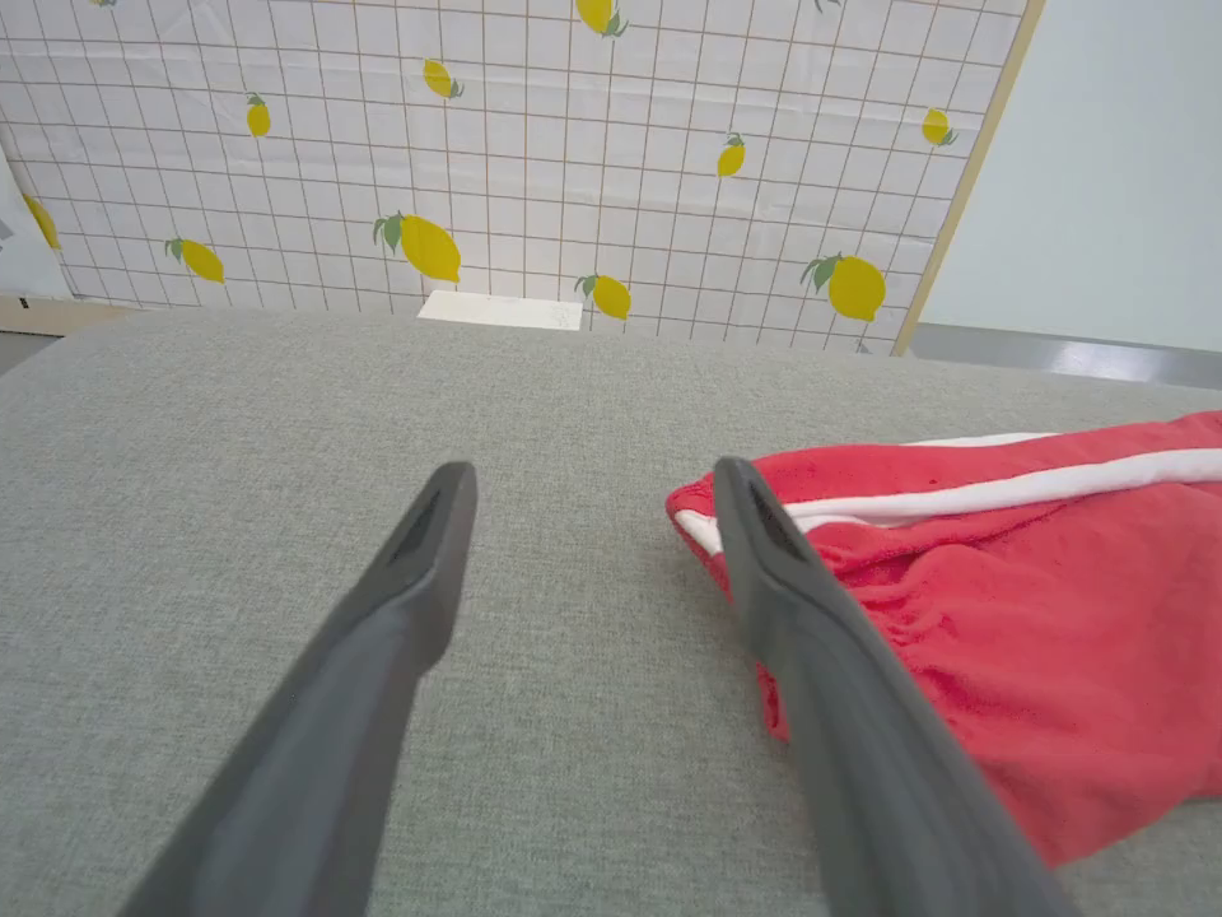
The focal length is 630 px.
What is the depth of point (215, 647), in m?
0.198
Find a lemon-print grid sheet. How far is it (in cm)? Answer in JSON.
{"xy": [522, 153], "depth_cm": 78.0}
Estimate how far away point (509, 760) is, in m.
0.173
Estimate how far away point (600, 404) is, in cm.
31.5
